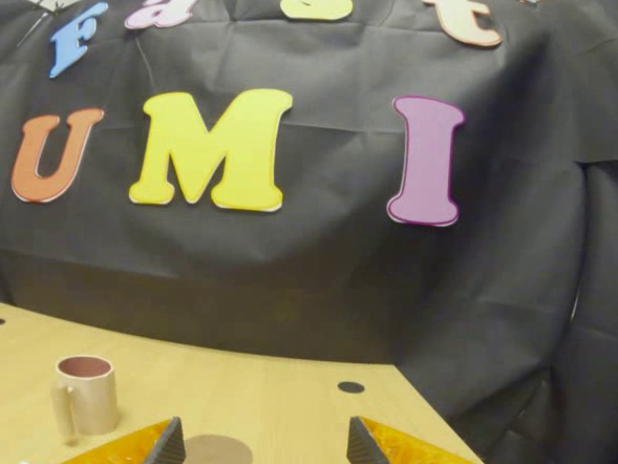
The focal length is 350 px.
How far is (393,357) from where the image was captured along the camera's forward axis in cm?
73.1

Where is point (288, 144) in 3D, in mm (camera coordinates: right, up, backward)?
(-41, 214, -700)

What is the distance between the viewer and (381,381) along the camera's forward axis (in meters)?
0.627

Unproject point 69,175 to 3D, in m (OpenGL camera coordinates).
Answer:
(-0.630, 0.195, -0.728)

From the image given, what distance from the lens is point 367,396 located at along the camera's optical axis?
54.7 centimetres

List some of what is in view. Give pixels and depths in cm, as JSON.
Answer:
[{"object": "coaster", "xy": [216, 455], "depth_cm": 31.5}]

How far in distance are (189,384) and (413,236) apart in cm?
54.4

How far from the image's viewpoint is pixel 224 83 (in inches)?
28.68

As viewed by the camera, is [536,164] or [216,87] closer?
[536,164]

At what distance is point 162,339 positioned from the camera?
727 millimetres

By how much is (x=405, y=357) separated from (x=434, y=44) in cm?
87.9

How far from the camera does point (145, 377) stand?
505 mm

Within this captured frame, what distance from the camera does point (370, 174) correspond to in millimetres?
670

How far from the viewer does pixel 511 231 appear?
64.2 centimetres

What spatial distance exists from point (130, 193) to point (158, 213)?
0.339 feet

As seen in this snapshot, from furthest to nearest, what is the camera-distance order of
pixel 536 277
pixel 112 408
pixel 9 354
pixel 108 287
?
pixel 108 287, pixel 536 277, pixel 9 354, pixel 112 408

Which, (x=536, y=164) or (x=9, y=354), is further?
(x=536, y=164)

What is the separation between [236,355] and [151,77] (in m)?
0.842
